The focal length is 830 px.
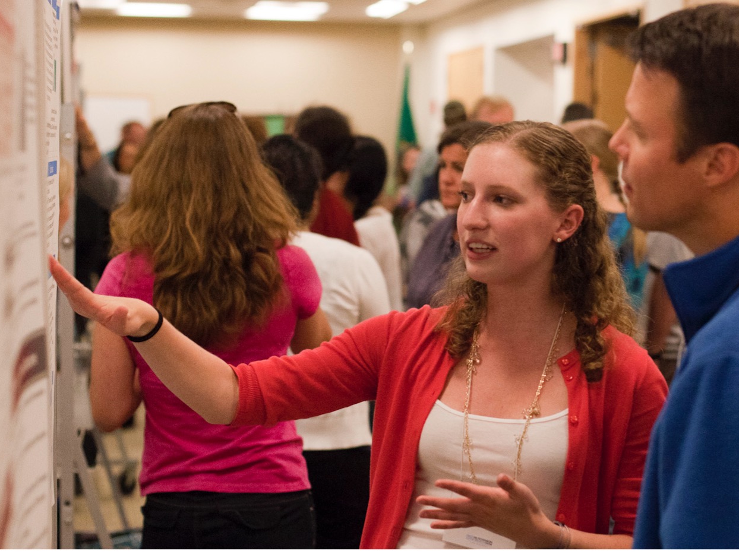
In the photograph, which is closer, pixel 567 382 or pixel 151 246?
pixel 567 382

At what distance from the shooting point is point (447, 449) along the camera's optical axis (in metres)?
1.39

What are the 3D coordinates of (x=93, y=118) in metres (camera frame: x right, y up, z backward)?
(-3.75, 2.15, -11.25)

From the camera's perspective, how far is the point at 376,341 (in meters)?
1.53

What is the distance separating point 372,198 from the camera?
343 cm

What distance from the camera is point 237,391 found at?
1.47 meters

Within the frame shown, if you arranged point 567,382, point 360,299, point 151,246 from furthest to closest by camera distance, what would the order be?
point 360,299
point 151,246
point 567,382

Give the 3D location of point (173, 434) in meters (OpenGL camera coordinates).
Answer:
(-0.42, -0.34, -1.80)

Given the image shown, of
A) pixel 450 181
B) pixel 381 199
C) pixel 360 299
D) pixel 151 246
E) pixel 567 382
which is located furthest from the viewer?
pixel 381 199

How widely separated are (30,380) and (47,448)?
123 millimetres

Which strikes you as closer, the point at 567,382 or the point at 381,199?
the point at 567,382

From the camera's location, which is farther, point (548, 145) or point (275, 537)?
point (275, 537)

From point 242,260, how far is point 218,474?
465 mm

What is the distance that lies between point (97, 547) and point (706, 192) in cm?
338

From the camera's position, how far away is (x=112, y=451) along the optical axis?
5.13 metres

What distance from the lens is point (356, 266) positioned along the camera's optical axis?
240 cm

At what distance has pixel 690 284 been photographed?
94 cm

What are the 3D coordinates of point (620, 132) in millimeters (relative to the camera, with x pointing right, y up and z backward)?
(313, 181, -1040)

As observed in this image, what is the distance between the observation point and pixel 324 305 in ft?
7.76

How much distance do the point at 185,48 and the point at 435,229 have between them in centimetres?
949

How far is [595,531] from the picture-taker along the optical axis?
1.36m

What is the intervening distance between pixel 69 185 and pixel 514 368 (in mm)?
1098

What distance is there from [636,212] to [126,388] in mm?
1189
